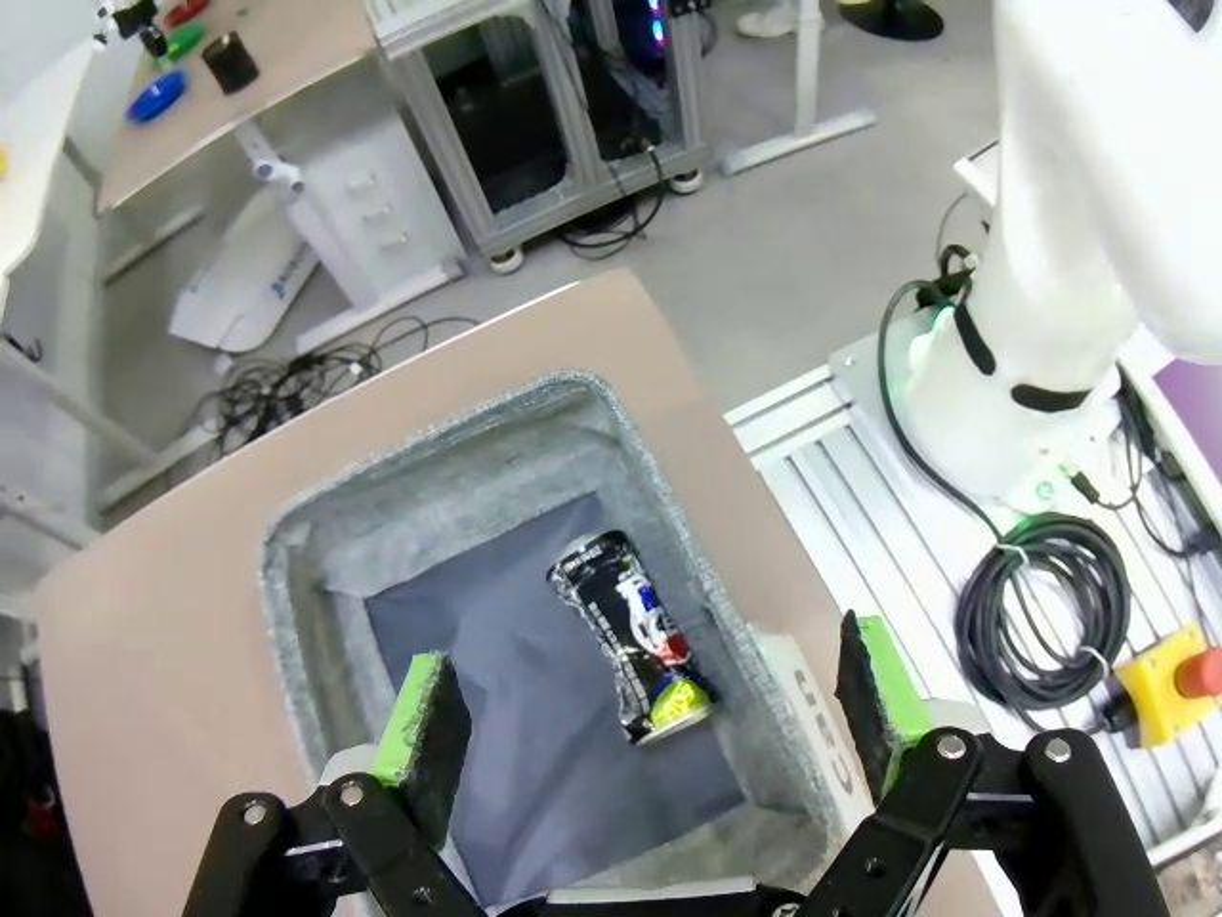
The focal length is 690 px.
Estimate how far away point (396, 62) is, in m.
1.076
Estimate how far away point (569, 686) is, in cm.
37.6
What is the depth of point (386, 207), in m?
1.460
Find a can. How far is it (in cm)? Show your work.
Position in the image: (600, 577)
Edge pixels: (600, 649), (669, 615)
Size in pixels = √((669 − 600)² + (649 − 615)²) = 77 px
Real size ≈ 3.9 cm
Depth = focal length × real size ÷ size in pixels = 690 × 3.9 ÷ 77 = 34.9 cm
